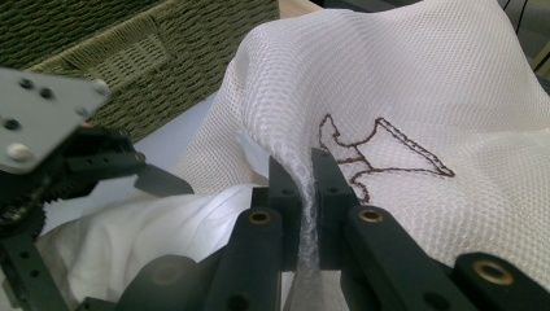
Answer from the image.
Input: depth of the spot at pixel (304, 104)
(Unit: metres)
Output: The spot at pixel (304, 104) is at a depth of 0.140 metres.
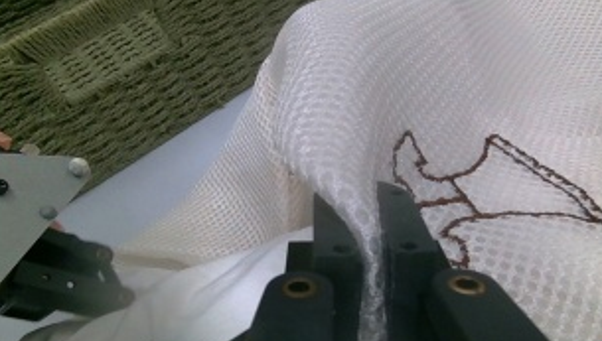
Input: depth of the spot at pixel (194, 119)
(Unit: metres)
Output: The spot at pixel (194, 119) is at a depth of 0.363 metres.
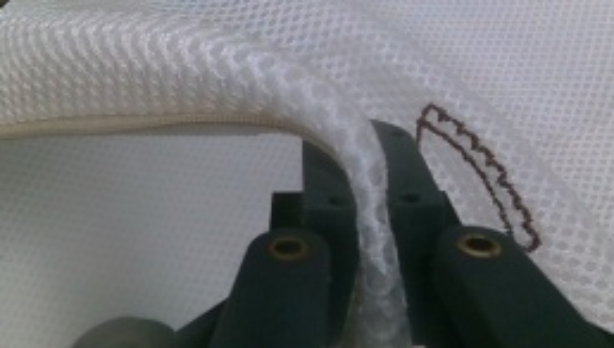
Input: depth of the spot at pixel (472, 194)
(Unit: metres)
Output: The spot at pixel (472, 194) is at a depth of 0.150 metres.
